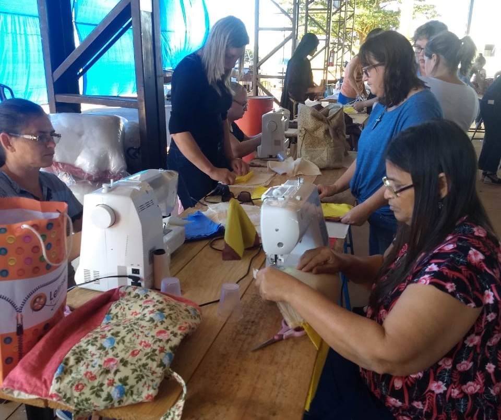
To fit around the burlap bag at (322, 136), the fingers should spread 0.28 m.
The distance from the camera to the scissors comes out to 1.57 m.
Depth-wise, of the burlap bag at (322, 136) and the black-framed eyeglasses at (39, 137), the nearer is the black-framed eyeglasses.
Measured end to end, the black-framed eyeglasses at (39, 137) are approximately 0.18 m.
